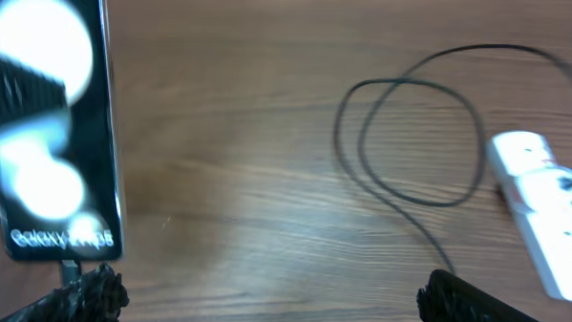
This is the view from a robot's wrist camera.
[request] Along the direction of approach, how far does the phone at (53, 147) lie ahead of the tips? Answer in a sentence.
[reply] In the gripper's forward direction, the gap from the tips to the phone at (53, 147) measures 8.5 cm.
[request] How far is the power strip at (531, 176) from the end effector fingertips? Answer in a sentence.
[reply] The power strip at (531, 176) lies roughly 40.0 cm from the fingertips.
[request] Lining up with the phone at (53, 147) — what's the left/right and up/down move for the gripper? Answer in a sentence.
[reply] You point straight at the phone at (53, 147) after moving 12.2 cm left and 1.3 cm up.
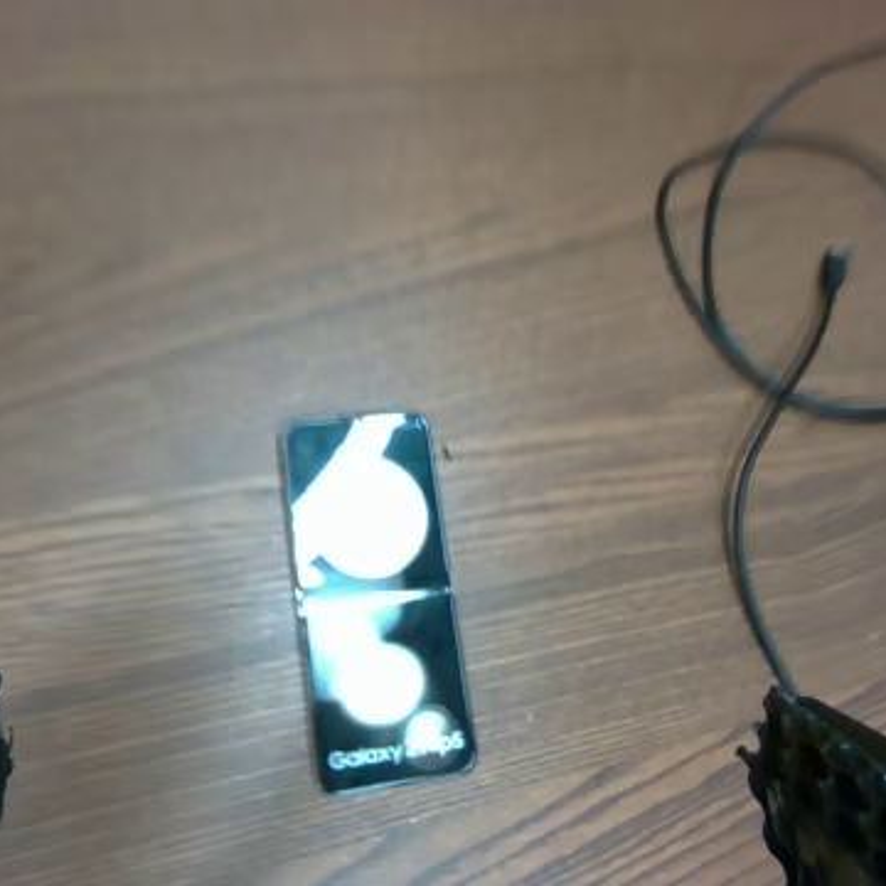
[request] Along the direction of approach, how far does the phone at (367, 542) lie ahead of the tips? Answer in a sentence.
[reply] In the gripper's forward direction, the gap from the tips to the phone at (367, 542) measures 24.0 cm.
